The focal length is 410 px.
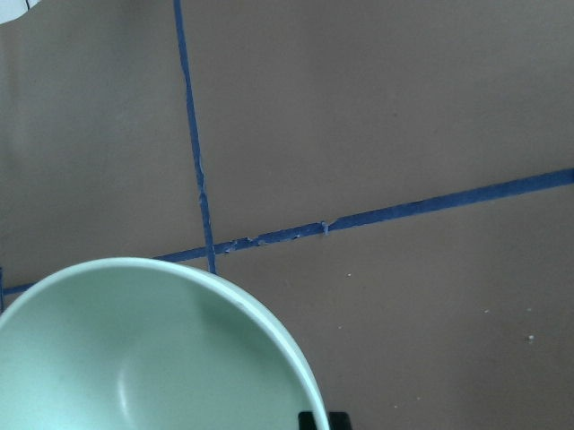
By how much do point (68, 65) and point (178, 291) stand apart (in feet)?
1.618

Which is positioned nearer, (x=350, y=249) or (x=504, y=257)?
(x=504, y=257)

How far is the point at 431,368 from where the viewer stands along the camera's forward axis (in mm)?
302

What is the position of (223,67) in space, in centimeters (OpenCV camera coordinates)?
(-6.4, -14.6, 41.3)

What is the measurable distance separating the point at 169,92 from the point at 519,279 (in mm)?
375

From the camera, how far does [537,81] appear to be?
10.90 inches

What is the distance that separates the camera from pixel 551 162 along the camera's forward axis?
0.889ft

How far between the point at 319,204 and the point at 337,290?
0.074 metres

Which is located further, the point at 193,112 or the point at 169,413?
the point at 193,112

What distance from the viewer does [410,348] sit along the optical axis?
1.018ft

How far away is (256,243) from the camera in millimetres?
384

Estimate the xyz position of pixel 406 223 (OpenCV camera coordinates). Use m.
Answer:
(0.090, 0.008, 0.316)

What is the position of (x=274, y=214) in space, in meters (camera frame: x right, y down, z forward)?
(-0.012, 0.001, 0.375)

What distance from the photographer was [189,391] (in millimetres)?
194

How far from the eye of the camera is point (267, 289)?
37.5 cm

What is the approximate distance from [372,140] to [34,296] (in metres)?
0.254

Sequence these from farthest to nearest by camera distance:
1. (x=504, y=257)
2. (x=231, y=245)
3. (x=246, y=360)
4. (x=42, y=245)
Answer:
(x=42, y=245) > (x=231, y=245) > (x=504, y=257) > (x=246, y=360)

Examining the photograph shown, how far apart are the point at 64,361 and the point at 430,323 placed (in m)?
0.237

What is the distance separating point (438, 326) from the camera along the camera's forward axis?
301 mm

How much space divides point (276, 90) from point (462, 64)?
0.520 ft

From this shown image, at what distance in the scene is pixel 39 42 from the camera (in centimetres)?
58.5

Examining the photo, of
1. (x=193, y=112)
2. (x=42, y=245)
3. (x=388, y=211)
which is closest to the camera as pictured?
(x=388, y=211)

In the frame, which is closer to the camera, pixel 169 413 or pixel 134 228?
pixel 169 413
